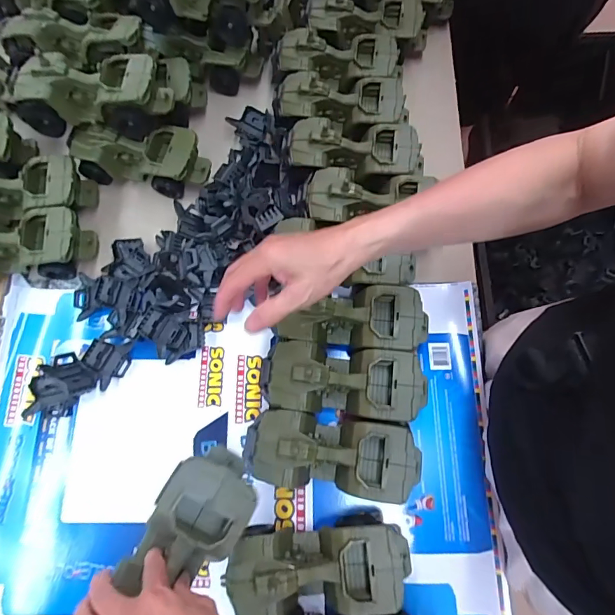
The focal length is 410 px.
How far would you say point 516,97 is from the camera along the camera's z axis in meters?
1.249

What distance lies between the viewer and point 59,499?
0.497 metres

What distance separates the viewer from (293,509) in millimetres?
487

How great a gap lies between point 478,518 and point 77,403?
509mm

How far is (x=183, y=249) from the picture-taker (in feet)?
1.795

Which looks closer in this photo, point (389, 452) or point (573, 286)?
point (389, 452)

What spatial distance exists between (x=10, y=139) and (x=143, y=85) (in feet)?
0.768

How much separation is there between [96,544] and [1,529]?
115 mm

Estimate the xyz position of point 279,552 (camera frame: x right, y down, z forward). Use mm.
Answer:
(-28, 248, 418)

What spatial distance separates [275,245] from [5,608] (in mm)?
512

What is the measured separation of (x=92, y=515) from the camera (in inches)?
19.34

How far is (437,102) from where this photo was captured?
2.778 ft

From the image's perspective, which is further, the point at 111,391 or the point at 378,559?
the point at 111,391

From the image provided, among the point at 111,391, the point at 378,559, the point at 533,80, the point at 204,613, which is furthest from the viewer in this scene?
the point at 533,80

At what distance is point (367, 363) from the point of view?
472 mm

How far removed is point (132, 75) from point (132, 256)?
0.223 m

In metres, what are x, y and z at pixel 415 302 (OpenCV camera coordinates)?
(0.129, -0.006, 0.489)

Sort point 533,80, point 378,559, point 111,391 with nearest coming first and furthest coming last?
point 378,559, point 111,391, point 533,80

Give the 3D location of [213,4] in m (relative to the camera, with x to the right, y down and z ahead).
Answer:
(-0.129, -0.415, 0.564)

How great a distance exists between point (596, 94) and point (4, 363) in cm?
161.5

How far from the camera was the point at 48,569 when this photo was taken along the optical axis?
47.3 cm

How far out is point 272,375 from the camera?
0.469m

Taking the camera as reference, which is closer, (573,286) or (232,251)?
(232,251)
